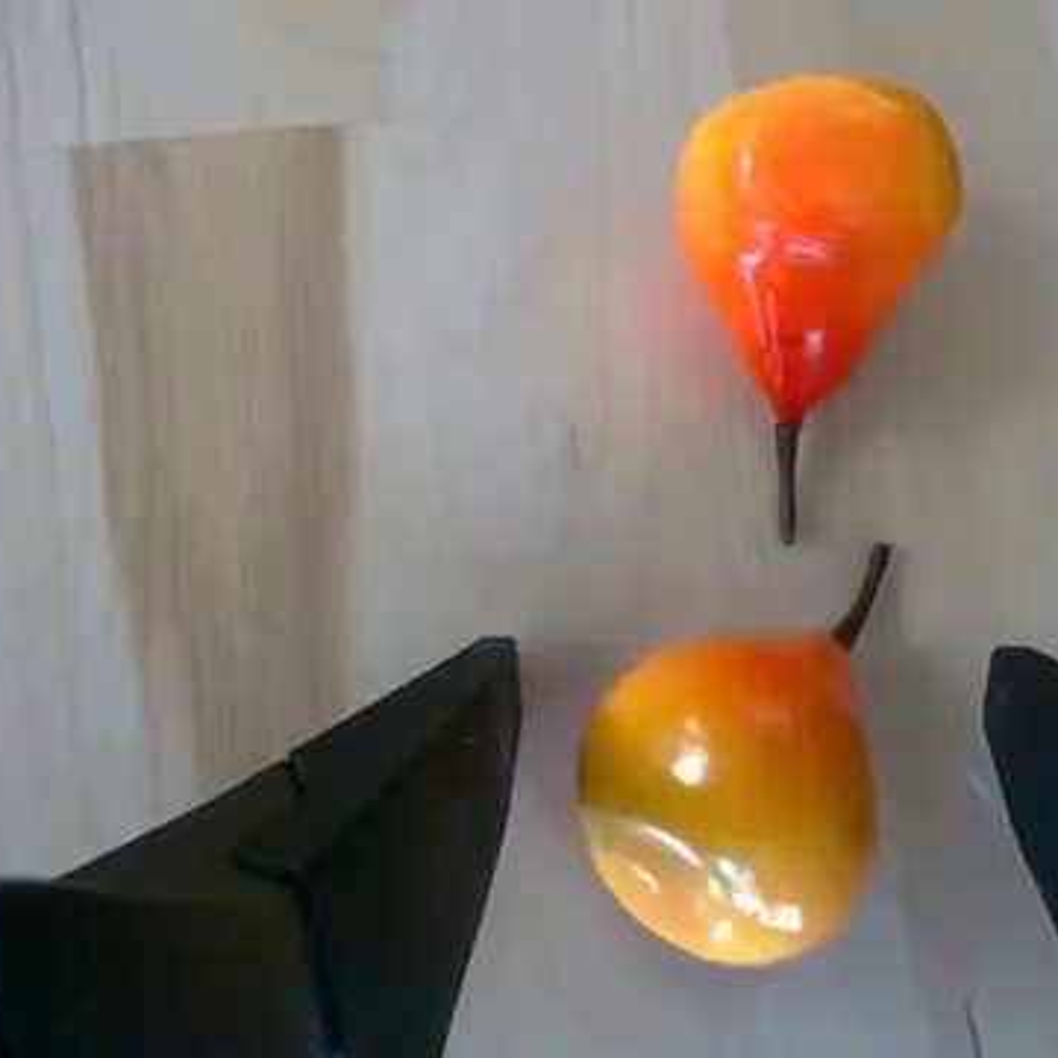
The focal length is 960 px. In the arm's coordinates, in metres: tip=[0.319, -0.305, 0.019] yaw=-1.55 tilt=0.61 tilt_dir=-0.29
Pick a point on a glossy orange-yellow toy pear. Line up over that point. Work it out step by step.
Glossy orange-yellow toy pear: at (730, 794)
Spot straight below the gripper: (755, 703)
Gap right in the image ≈ -0.006 m
Gap up in the image ≈ -0.010 m
Image right, in the arm's axes = (cos(yaw), sin(yaw)) = (cos(-1.55), sin(-1.55)) = (0.021, -1.000)
Image up, in the arm's axes = (-sin(yaw), cos(yaw)) = (1.000, 0.021)
Move = gap right × image right + gap up × image up = -0.006 × (0.021, -1.000) + (-0.010) × (1.000, 0.021) = (-0.010, 0.006) m
New position = tip + move = (0.319, -0.305) + (-0.010, 0.006) = (0.309, -0.299) m
Length of the move = √((-0.010)² + 0.006²) = 0.012 m
Lined up to begin with (within 0.02 m)? 0.012 < 0.02, so yes
